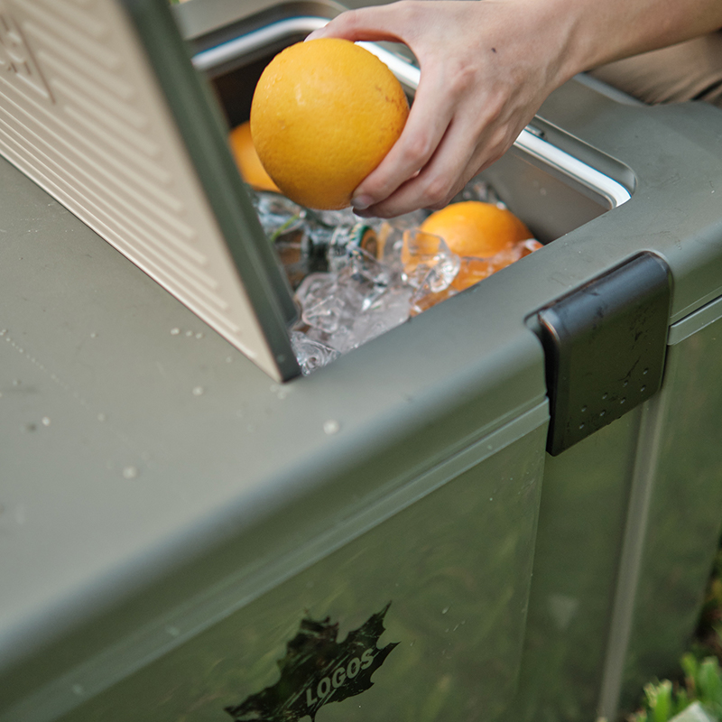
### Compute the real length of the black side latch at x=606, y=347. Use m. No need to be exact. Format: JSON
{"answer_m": 0.11}

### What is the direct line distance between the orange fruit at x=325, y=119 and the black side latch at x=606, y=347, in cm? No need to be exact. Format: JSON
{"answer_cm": 17}

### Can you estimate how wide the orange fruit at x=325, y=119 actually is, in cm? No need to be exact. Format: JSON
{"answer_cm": 8}

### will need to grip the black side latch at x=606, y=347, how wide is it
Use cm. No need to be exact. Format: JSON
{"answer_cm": 7}

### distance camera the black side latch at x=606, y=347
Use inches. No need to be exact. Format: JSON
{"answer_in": 20}

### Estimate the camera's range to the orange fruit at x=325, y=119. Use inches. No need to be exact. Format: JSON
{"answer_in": 20}

